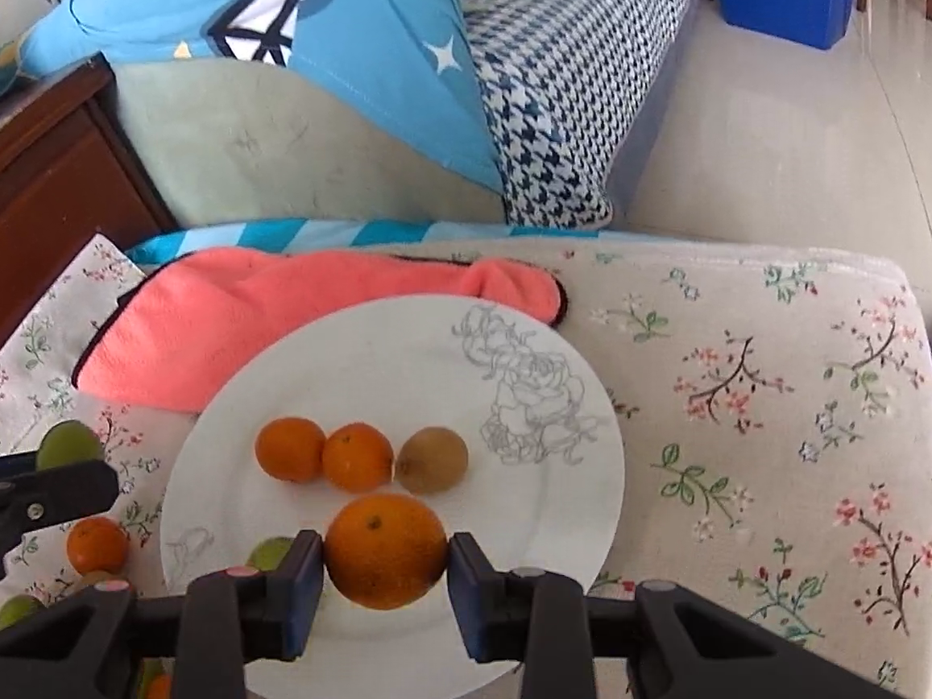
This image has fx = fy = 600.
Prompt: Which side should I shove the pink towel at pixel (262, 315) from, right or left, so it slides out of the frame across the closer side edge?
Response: right

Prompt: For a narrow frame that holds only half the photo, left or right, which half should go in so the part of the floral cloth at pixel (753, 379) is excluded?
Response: left

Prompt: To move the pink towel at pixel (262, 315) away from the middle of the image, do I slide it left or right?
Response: left

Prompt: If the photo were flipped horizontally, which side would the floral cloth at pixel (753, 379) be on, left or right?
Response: left

